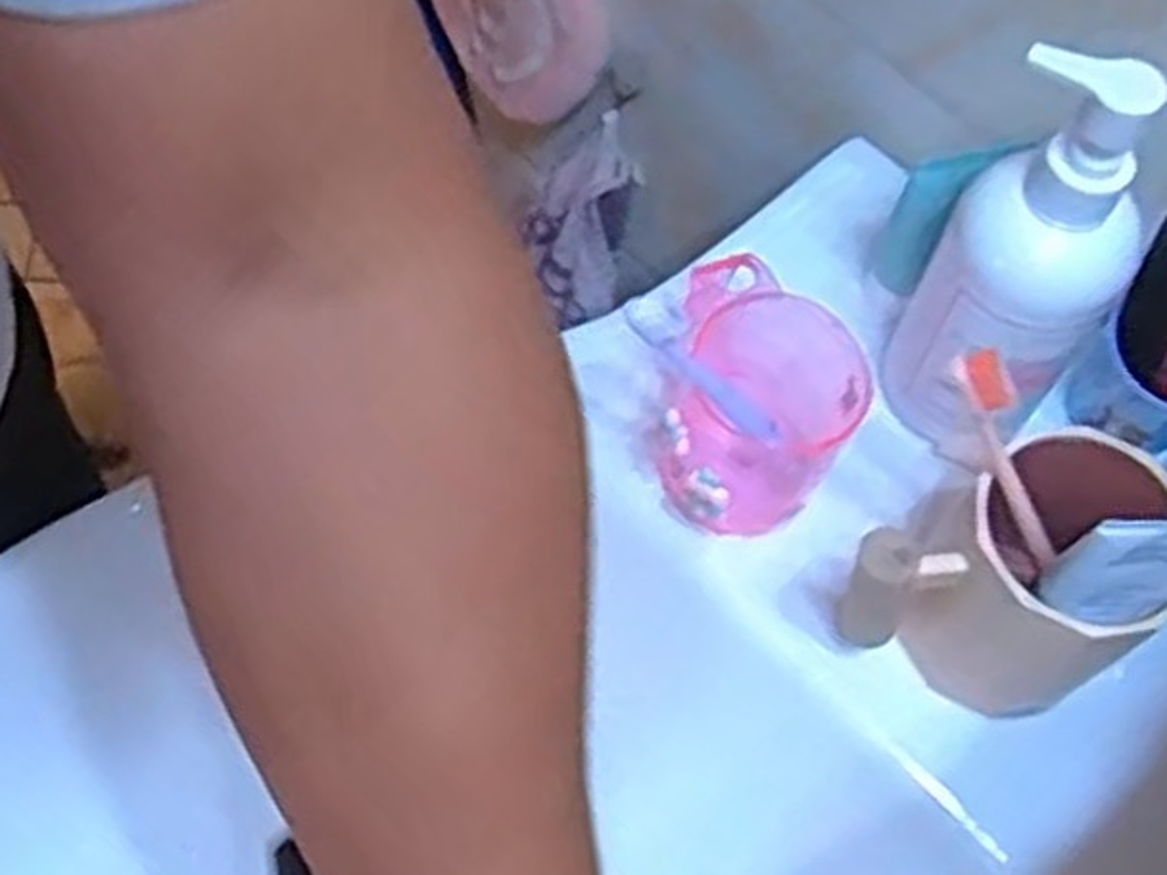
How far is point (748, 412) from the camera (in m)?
0.53
